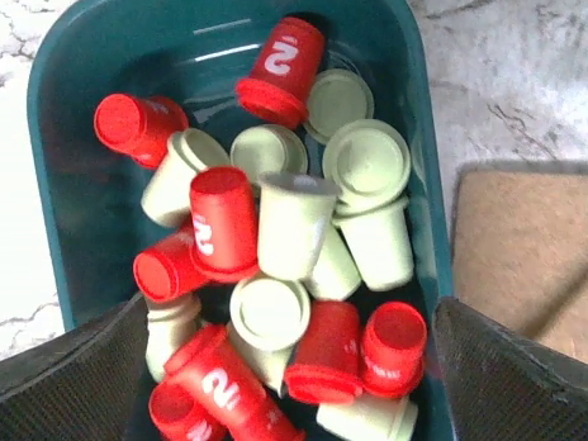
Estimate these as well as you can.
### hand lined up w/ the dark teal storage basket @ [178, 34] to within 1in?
nope

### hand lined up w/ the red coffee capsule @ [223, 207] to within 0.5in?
nope

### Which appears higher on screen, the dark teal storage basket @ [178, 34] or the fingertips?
The dark teal storage basket @ [178, 34] is higher in the image.

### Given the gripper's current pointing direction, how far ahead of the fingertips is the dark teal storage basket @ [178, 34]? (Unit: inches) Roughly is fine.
6in forward.

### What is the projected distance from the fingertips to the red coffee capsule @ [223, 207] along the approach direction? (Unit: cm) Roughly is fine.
6cm from the fingertips.

